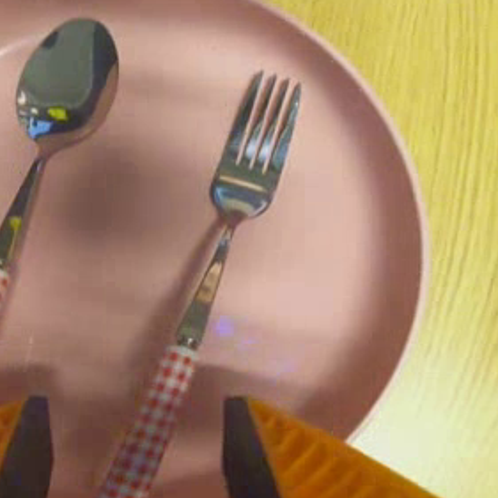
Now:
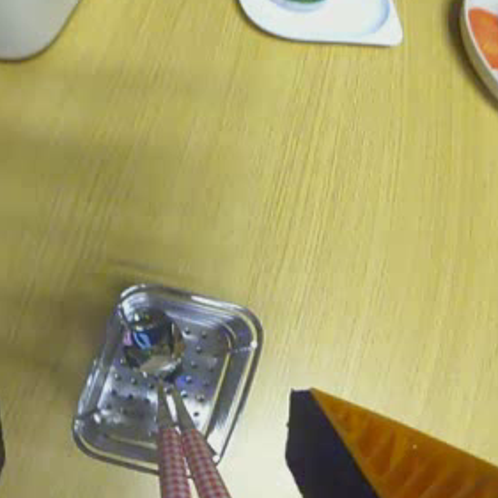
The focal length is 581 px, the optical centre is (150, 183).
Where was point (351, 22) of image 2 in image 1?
out of view
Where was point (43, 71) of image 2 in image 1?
out of view
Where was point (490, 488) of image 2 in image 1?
on the gripper
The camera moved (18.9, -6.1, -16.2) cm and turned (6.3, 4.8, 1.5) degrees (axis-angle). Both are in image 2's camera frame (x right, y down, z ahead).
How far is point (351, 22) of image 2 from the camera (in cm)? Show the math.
In image 1: out of view, so can't triangulate
Estimated depth ≈ 45.3 cm
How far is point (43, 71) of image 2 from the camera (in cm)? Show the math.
In image 1: out of view, so can't triangulate
Estimated depth ≈ 44.8 cm
